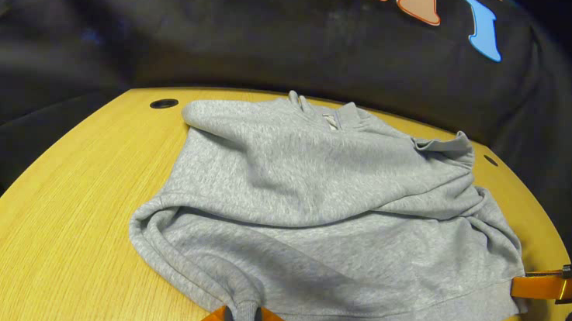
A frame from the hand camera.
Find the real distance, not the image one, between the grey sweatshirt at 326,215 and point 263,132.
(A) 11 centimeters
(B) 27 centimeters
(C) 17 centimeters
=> A
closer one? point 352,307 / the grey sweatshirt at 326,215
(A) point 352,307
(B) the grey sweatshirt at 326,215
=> A
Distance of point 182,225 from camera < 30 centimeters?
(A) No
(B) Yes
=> B
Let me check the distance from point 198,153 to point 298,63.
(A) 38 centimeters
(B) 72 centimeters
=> A
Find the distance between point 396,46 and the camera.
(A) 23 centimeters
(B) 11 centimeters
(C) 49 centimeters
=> C
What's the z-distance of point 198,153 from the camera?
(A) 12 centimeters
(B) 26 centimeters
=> B
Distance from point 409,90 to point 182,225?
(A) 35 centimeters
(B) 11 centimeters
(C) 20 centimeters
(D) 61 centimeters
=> D
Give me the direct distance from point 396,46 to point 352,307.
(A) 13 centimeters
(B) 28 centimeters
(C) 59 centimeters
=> C
